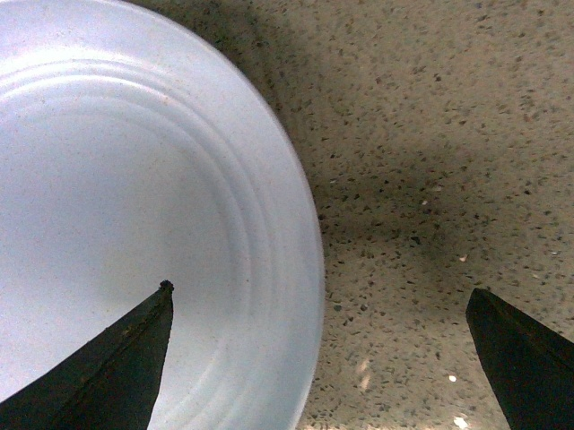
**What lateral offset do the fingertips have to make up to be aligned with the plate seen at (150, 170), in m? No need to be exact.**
Roughly 0.06 metres left for the plate seen at (150, 170).

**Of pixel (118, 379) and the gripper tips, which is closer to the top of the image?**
The gripper tips are closer to the top edge than pixel (118, 379).

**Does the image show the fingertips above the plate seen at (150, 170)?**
No.

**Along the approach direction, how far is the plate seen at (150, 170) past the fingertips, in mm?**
Something like 58 millimetres.

